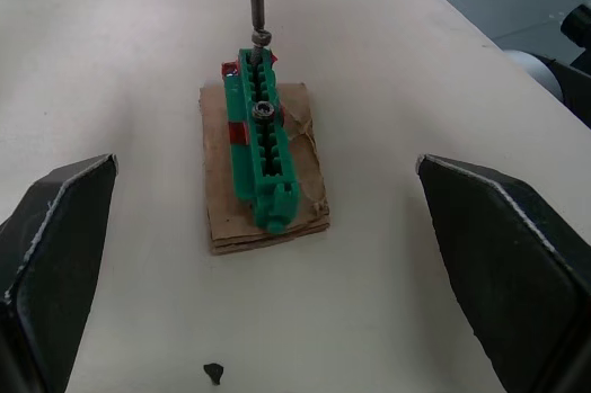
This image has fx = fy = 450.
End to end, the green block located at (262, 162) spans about 4.5 centimeters.
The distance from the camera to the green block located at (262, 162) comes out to 9.5 centimeters.
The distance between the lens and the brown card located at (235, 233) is 9.8 centimeters.
